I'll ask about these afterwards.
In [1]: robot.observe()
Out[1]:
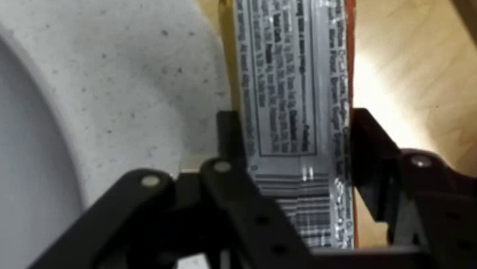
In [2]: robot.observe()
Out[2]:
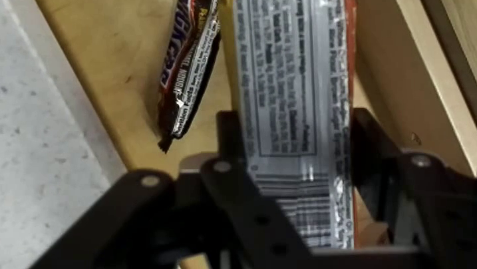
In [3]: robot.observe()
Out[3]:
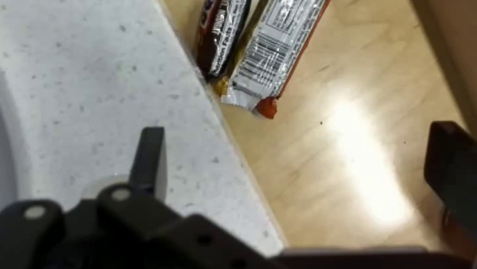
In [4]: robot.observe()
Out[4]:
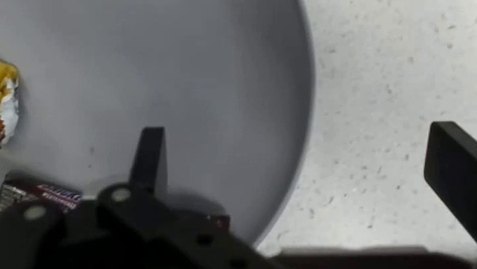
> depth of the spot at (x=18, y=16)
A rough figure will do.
0.23 m
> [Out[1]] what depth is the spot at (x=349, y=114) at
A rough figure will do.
0.16 m
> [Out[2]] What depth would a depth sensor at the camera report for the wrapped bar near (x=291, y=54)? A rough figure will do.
0.15 m
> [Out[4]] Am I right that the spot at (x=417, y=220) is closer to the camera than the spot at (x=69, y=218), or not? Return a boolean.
false
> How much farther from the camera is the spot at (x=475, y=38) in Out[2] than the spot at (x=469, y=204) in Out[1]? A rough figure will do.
0.14 m
